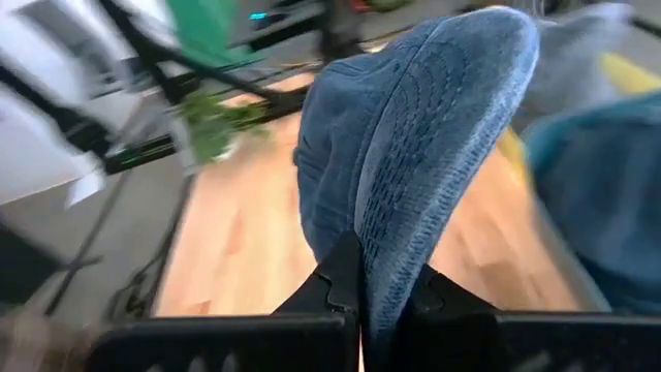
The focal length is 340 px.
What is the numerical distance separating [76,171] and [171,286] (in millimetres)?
2954

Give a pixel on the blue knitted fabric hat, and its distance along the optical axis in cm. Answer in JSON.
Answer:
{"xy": [414, 155], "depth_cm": 8.6}

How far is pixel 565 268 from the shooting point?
354 millimetres

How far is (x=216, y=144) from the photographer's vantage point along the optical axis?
62.6cm

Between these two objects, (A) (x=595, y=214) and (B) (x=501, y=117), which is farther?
(A) (x=595, y=214)

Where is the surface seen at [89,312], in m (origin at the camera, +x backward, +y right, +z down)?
(-1.738, -1.304, 0.661)

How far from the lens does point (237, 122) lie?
27.31 inches

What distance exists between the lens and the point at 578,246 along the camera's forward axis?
11.41 inches

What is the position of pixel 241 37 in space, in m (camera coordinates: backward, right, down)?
(-1.092, -0.316, -0.489)

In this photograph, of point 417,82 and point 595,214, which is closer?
point 417,82

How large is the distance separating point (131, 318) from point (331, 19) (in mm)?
583

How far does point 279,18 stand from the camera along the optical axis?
1071 millimetres

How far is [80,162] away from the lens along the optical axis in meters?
2.715

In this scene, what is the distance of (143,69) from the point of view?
65.7 cm

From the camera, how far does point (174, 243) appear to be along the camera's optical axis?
581 millimetres

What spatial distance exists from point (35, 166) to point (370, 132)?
3.535 m

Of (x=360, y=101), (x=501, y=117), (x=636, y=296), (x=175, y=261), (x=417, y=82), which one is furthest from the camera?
(x=175, y=261)

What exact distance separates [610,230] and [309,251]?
1.115ft
